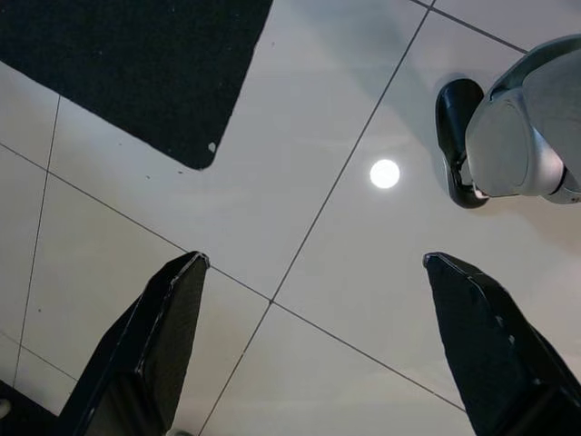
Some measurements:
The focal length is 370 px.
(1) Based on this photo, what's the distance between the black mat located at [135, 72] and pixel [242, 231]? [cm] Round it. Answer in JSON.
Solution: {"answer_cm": 35}
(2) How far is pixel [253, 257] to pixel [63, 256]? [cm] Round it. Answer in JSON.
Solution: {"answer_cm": 49}
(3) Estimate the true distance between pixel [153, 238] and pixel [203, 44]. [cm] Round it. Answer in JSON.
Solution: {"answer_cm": 40}
